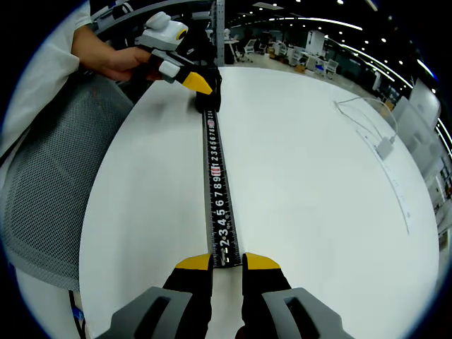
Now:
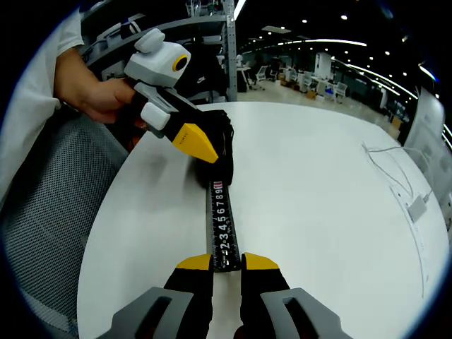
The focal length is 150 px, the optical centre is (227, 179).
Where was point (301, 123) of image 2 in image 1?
[277, 82]
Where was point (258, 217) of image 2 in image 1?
[239, 128]
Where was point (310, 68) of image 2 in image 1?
[301, 44]
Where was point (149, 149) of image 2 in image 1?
[153, 99]
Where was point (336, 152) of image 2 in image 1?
[306, 101]
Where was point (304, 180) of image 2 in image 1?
[274, 112]
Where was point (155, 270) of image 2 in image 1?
[164, 162]
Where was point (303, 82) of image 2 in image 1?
[292, 56]
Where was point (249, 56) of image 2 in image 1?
[238, 30]
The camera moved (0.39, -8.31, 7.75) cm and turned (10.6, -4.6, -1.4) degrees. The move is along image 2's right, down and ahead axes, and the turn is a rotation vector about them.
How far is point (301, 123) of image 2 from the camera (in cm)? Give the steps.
In image 1: (277, 82)
Lens distortion: too large to triangulate
Depth ≈ 34.6 cm
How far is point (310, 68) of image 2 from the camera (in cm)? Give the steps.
In image 1: (301, 44)
Lens distortion: too large to triangulate
Depth ≈ 351.0 cm
